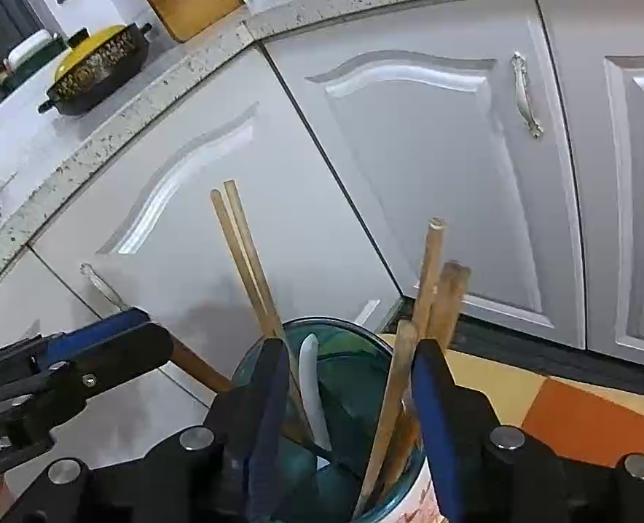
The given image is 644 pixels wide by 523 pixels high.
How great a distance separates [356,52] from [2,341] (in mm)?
625

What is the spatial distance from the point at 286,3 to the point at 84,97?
515 mm

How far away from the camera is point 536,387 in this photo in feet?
1.006

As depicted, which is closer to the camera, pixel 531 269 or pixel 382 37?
pixel 382 37

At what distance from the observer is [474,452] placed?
0.270 ft

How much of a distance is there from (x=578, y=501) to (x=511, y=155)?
531 millimetres

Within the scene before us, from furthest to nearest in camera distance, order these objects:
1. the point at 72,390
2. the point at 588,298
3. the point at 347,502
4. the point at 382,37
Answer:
1. the point at 588,298
2. the point at 382,37
3. the point at 347,502
4. the point at 72,390

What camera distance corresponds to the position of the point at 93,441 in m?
0.615

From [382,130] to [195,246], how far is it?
33.7cm

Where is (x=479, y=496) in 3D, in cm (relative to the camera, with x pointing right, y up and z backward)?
(2.9, -4.4, -7.3)

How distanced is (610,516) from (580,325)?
0.748 meters

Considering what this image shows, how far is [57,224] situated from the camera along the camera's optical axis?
521 mm

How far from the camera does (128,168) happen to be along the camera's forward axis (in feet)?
1.879

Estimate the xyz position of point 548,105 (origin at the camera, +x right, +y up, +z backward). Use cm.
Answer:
(25.0, 17.1, -43.1)

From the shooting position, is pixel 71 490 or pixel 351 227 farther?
pixel 351 227

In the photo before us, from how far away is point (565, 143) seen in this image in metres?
0.455

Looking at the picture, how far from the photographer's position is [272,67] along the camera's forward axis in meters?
0.693

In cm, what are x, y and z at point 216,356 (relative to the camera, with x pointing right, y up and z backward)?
(-18.1, -16.2, -74.1)

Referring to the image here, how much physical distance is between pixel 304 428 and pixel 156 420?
0.513m

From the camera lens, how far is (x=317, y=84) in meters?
0.665

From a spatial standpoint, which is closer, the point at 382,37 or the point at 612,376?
the point at 382,37

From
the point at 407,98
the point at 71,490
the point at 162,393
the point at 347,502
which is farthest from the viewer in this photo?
the point at 162,393

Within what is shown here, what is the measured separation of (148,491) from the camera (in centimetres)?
6.9
